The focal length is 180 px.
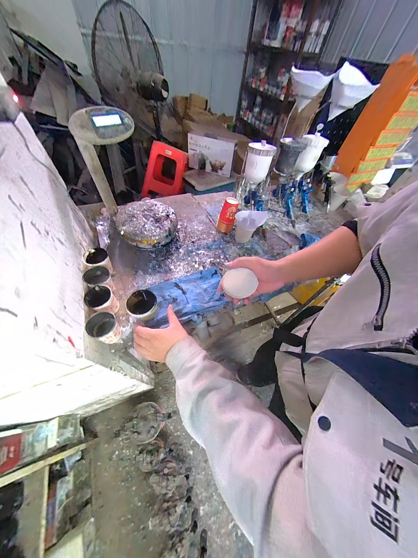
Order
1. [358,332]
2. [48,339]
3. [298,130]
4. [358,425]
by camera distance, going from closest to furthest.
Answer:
[358,425] < [358,332] < [48,339] < [298,130]

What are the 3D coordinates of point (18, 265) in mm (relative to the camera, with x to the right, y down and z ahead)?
(-298, -21, 274)

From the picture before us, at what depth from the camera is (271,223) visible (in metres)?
0.831

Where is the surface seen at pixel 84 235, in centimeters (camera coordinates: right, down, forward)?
(-40.9, -14.3, 57.5)

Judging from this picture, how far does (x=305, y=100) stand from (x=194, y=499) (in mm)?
1734

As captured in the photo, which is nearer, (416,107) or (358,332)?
(358,332)

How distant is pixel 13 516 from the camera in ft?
1.690

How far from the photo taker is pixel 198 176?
5.600 feet

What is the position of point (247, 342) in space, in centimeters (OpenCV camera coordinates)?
(29.7, 49.2, 135.2)

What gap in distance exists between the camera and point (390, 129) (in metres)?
0.692

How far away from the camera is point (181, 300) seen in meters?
0.568

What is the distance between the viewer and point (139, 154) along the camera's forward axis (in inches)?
60.55

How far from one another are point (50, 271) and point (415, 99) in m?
1.248

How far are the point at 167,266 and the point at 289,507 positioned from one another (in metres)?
0.591

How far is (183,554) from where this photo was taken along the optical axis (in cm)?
68.0

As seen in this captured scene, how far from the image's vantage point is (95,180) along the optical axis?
59.9 cm

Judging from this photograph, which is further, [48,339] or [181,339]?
[181,339]

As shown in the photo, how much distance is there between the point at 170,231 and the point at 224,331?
798 mm

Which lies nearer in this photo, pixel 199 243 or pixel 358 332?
pixel 358 332

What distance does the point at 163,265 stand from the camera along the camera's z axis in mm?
642

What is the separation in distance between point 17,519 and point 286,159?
147.2 cm

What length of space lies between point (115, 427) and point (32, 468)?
0.493 meters

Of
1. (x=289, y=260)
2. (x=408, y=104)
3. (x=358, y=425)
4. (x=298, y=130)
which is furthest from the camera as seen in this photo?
(x=298, y=130)
